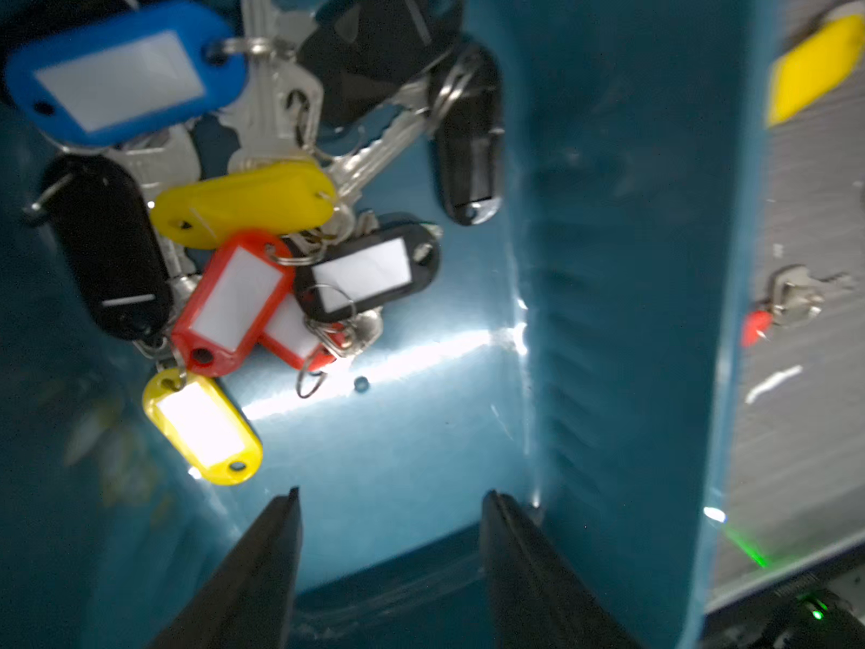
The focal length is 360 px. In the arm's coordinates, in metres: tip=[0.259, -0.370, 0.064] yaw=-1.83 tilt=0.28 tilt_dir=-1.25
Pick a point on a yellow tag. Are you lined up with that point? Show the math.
Yellow tag: pixel (809, 71)
Spot straight below the gripper: (354, 417)
Offset right in the image ~ 0.166 m
Offset up in the image ~ 0.113 m
Image right, in the arm's axes = (cos(yaw), sin(yaw)) = (cos(-1.83), sin(-1.83)) = (-0.256, -0.967)
Image up, in the arm's axes = (-sin(yaw), cos(yaw)) = (0.967, -0.256)
Move = offset right * image right + offset up * image up = 0.166 * (-0.256, -0.967) + 0.113 * (0.967, -0.256) = (0.067, -0.189) m
Target = tip + move = (0.259, -0.370) + (0.067, -0.189) = (0.326, -0.559) m
Length of the move = sqrt(0.067**2 + (-0.189)**2) = 0.201 m
Lined up (within 0.02 m)? 0.201 >= 0.02, so no
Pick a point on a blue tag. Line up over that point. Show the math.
Blue tag: pixel (113, 79)
Spot straight below the gripper: (354, 417)
Offset right in the image ~ -0.053 m
Offset up in the image ~ 0.099 m
Image right, in the arm's axes = (cos(yaw), sin(yaw)) = (cos(-1.83), sin(-1.83)) = (-0.256, -0.967)
Image up, in the arm's axes = (-sin(yaw), cos(yaw)) = (0.967, -0.256)
Move = offset right * image right + offset up * image up = -0.053 * (-0.256, -0.967) + 0.099 * (0.967, -0.256) = (0.109, 0.026) m
Target = tip + move = (0.259, -0.370) + (0.109, 0.026) = (0.368, -0.344) m
Length of the move = sqrt(0.109**2 + 0.026**2) = 0.112 m
Lined up before the move (within 0.02 m)? 0.112 >= 0.02, so no
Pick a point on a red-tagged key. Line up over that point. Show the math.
Red-tagged key: pixel (243, 287)
Spot straight below the gripper: (354, 417)
Offset right in the image ~ -0.032 m
Offset up in the image ~ 0.051 m
Image right, in the arm's axes = (cos(yaw), sin(yaw)) = (cos(-1.83), sin(-1.83)) = (-0.256, -0.967)
Image up, in the arm's axes = (-sin(yaw), cos(yaw)) = (0.967, -0.256)
Move = offset right * image right + offset up * image up = -0.032 * (-0.256, -0.967) + 0.051 * (0.967, -0.256) = (0.058, 0.018) m
Target = tip + move = (0.259, -0.370) + (0.058, 0.018) = (0.317, -0.352) m
Length of the move = sqrt(0.058**2 + 0.018**2) = 0.061 m
Lined up before the move (within 0.02 m)? 0.061 >= 0.02, so no
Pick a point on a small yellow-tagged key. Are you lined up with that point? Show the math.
Small yellow-tagged key: pixel (193, 413)
Spot straight below the gripper: (354, 417)
Offset right in the image ~ -0.052 m
Offset up in the image ~ 0.014 m
Image right, in the arm's axes = (cos(yaw), sin(yaw)) = (cos(-1.83), sin(-1.83)) = (-0.256, -0.967)
Image up, in the arm's axes = (-sin(yaw), cos(yaw)) = (0.967, -0.256)
Move = offset right * image right + offset up * image up = -0.052 * (-0.256, -0.967) + 0.014 * (0.967, -0.256) = (0.027, 0.047) m
Target = tip + move = (0.259, -0.370) + (0.027, 0.047) = (0.286, -0.323) m
Length of the move = sqrt(0.027**2 + 0.047**2) = 0.054 m
Lined up (within 0.02 m)? 0.054 >= 0.02, so no
